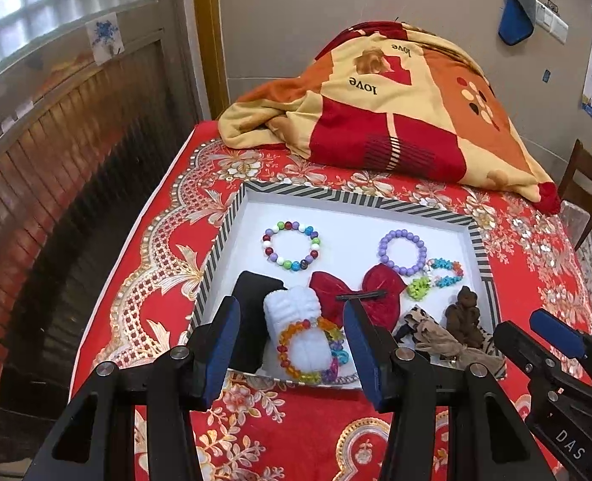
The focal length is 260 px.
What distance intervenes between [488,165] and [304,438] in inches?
19.92

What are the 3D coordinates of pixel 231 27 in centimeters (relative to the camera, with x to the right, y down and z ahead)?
(-17.5, -59.3, 52.8)

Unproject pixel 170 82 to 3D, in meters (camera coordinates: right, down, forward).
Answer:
(-0.289, -0.369, 0.473)

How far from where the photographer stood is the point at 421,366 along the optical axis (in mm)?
69

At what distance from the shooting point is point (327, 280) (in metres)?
0.269

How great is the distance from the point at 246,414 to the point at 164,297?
0.156 meters

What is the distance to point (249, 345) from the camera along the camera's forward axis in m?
0.203

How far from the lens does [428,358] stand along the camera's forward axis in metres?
0.225

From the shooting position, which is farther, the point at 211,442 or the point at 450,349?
the point at 450,349

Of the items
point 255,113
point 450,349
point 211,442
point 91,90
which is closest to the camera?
point 211,442

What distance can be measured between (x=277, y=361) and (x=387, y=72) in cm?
53.1

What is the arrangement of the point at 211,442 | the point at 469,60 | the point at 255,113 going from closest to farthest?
the point at 211,442
the point at 255,113
the point at 469,60

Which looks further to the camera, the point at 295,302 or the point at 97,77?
the point at 97,77

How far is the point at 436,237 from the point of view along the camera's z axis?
0.327 metres

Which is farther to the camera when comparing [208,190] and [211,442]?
[208,190]

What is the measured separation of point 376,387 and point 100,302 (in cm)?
32.5

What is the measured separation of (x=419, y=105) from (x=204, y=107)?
0.562 metres

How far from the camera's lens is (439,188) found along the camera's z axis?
15.45 inches

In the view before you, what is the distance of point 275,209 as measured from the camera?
13.45 inches

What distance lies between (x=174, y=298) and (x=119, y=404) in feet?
0.742

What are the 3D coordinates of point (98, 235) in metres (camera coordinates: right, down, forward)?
(-0.342, -0.009, 0.357)

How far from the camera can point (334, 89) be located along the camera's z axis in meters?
0.401

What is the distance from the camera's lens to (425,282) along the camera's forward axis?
27.1cm
